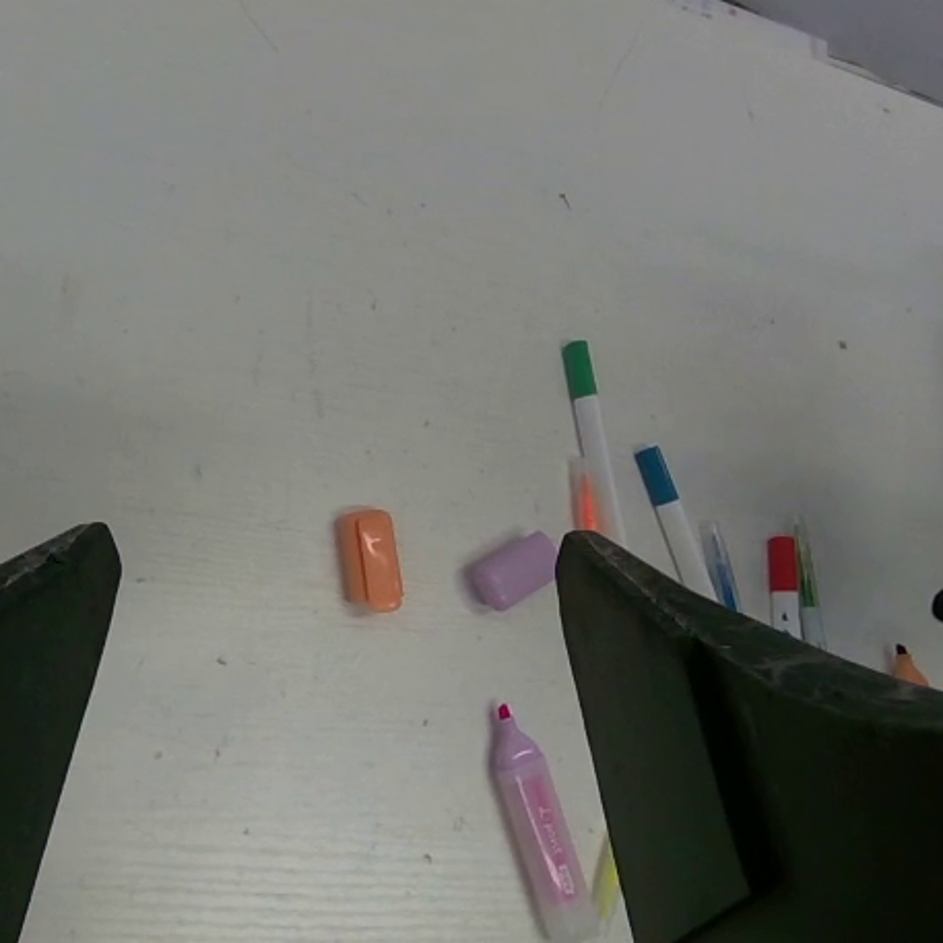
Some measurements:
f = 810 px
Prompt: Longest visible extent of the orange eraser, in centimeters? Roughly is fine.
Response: ~5 cm

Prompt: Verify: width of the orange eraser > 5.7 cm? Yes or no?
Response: no

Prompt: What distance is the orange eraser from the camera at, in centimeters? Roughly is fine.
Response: ~35 cm

